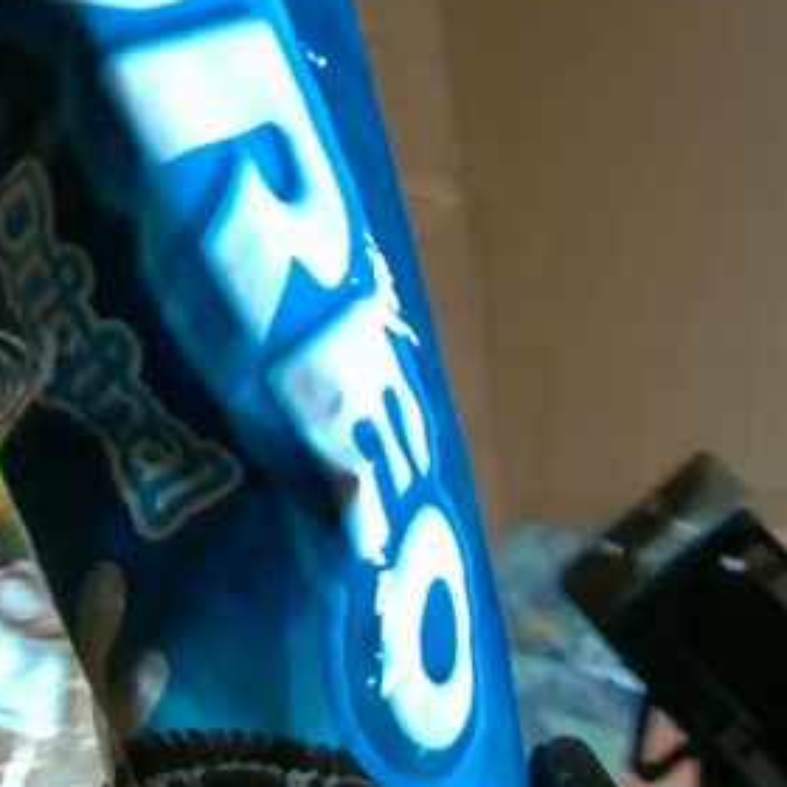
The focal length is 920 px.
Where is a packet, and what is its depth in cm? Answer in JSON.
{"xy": [161, 220], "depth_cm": 7.2}
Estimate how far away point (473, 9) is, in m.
0.89
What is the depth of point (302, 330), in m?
0.07
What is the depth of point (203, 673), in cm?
7.0
